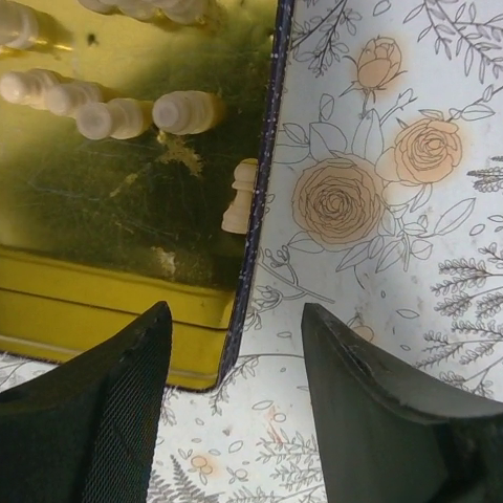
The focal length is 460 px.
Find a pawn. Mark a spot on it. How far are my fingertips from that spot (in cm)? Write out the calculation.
Where the fingertips would meet: at (237, 312), depth ≈ 14.9 cm
Pawn: at (237, 215), depth ≈ 18.4 cm
Forward = object depth - fingertip depth = 18.4 - 14.9 = 3.5 cm
Right of the fingertips ≈ 0.0 cm
Down from the fingertips ≈ -3.5 cm
Total distance = sqrt(forward^2 + right^2 + down^2) = sqrt(3.5^2 + 0.0^2 + (-3.5)^2) = 4.9 cm
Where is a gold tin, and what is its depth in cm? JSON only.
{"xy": [5, 231], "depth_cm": 22.3}
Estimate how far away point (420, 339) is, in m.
0.21
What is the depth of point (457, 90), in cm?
17.4
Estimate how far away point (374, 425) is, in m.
0.07
